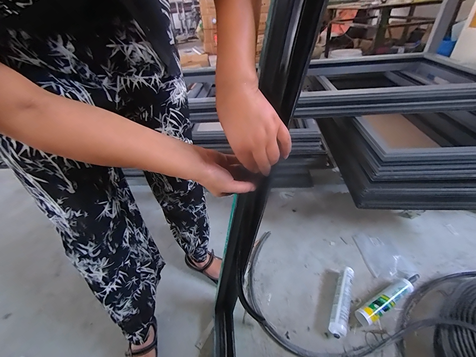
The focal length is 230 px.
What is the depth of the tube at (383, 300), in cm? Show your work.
Endpoints: (358, 321), (418, 274)
Physical span ≈ 25.2 cm
Apparent span = √((418 − 358)² + (321 − 274)²) = 76 px
Distance = focal length × physical span / apparent span = 230 × 25.2 / 76 = 76.3 cm
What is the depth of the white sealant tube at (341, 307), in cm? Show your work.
Endpoints: (346, 266), (337, 338)
Physical span ≈ 23.8 cm
Apparent span = √((346 − 337)² + (338 − 266)²) = 73 px
Distance = focal length × physical span / apparent span = 230 × 23.8 / 73 = 75.0 cm
